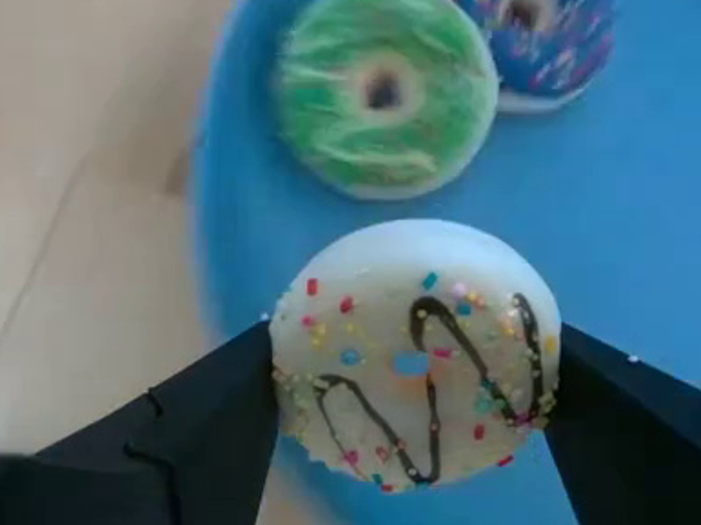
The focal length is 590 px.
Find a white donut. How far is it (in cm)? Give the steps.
Pixel: (416, 322)
Opposite edges: (274, 374), (558, 332)
Span in the image = √((558 − 274)² + (374 − 332)²) = 287 px
Physical span ≈ 4.4 cm
Distance = focal length × physical span / span in the image = 590 × 4.4 / 287 = 9.0 cm
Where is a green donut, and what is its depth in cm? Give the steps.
Pixel: (387, 84)
Opposite edges: (278, 88), (496, 88)
Span in the image = 496 − 278 = 218 px
Physical span ≈ 5.0 cm
Distance = focal length × physical span / span in the image = 590 × 5.0 / 218 = 13.5 cm
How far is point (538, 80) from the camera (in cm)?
15.6
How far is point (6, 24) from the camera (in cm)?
14.6
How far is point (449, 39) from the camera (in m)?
0.135
